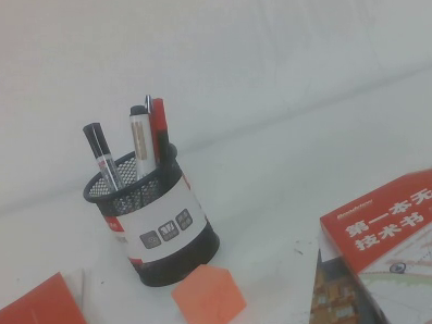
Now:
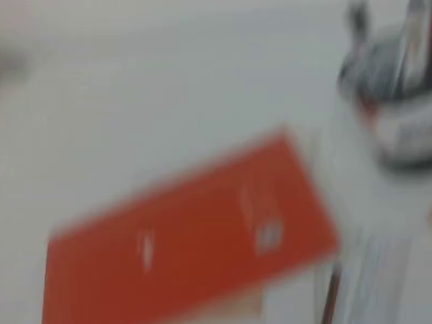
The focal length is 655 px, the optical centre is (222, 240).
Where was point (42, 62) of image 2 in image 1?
out of view
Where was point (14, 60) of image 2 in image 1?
out of view
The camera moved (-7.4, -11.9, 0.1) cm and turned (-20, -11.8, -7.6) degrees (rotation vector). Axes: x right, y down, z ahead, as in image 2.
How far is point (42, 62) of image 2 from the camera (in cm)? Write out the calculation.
In image 1: out of view, so can't triangulate
Depth ≈ 110.8 cm
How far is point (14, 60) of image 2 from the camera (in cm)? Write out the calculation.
In image 1: out of view, so can't triangulate
Depth ≈ 111.5 cm
